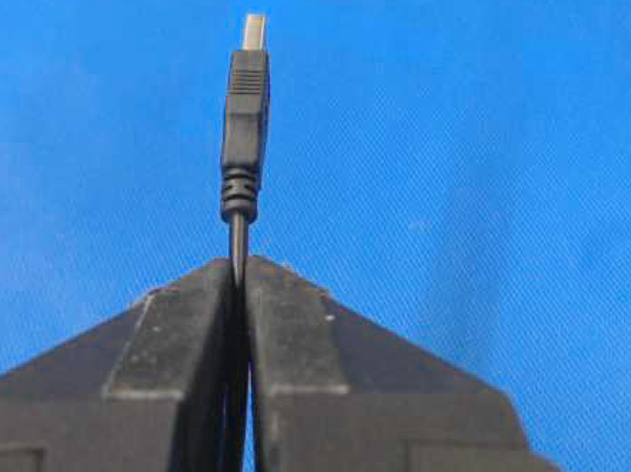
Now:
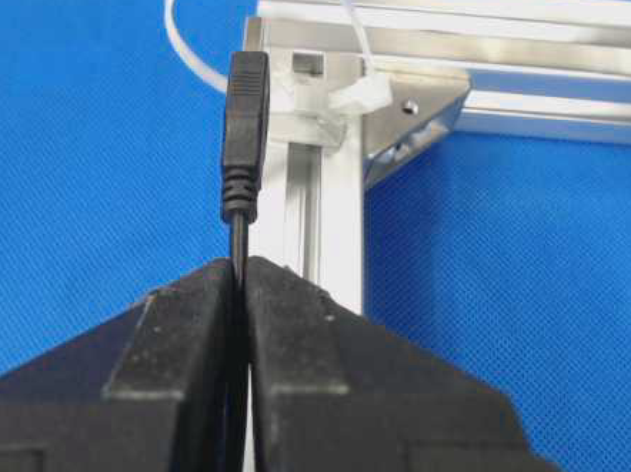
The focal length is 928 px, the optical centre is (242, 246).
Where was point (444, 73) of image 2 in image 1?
out of view
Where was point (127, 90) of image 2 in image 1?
[629, 79]
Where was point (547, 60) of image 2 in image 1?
out of view
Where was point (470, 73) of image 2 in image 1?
out of view
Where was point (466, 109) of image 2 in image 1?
out of view
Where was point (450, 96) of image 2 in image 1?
out of view
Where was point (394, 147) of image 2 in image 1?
out of view
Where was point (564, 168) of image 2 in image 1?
out of view
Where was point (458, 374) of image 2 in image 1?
on the gripper
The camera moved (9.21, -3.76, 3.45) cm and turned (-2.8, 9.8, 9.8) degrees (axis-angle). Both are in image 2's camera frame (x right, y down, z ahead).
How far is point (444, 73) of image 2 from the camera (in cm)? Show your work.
In image 1: out of view, so can't triangulate
Depth by eye ≈ 24.2 cm
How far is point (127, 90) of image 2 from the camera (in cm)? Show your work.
In image 1: (629, 79)
Lens distortion: small
Corrected for the turn = (629, 79) rotated by (2.8, -9.8, -9.8) degrees = (422, -6)
Disparity in x = 422 − 127 = 295 px
Pixels from centre = 422 − 242 = 180 px
Depth = (focal length × move right − pixels from centre × move ahead) / disparity = (928 × 9.21 − 180 × 3.45) / 295 = (8546.88 − 621) / 295 = 7925.88 / 295 = 26.9 cm
